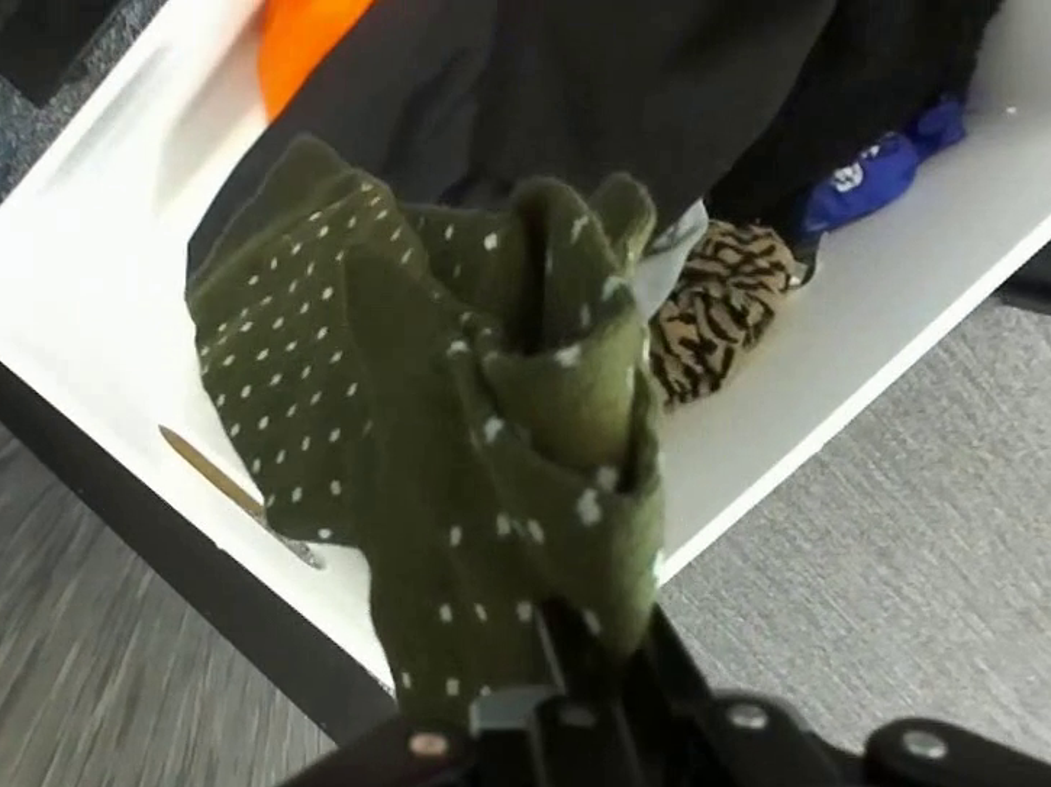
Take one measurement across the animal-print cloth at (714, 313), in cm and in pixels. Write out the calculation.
Real size ≈ 4.8 cm
Opposite edges: (673, 290), (759, 339)
Apparent size = √((759 − 673)² + (339 − 290)²) = 99 px
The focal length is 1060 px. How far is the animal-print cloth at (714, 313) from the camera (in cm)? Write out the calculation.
Depth = focal length × real size ÷ apparent size = 1060 × 4.8 ÷ 99 = 51.4 cm
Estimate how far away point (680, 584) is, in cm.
144.0
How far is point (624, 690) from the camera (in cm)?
16.1
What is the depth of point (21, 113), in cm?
116.1
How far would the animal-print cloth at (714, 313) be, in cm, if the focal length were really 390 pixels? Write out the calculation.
Depth = focal length × real size ÷ apparent size = 390 × 4.8 ÷ 99 = 18.9 cm
